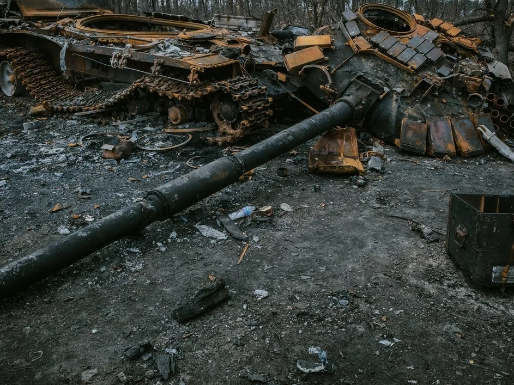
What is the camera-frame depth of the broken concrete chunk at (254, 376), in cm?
248.6
